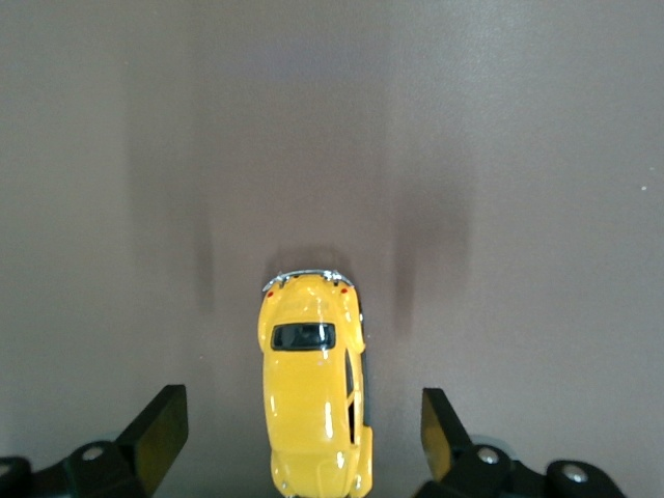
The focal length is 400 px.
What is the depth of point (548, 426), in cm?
18.2
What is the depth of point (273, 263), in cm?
18.7
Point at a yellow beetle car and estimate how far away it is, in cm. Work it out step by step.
Pixel: (309, 321)
Opposite edges: (263, 390), (364, 380)
Apparent size = √((364 - 263)² + (390 - 380)²) = 101 px
Physical size ≈ 4.3 cm
Depth = focal length × physical size / apparent size = 400 × 4.3 / 101 = 17.0 cm
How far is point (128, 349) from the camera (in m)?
0.202
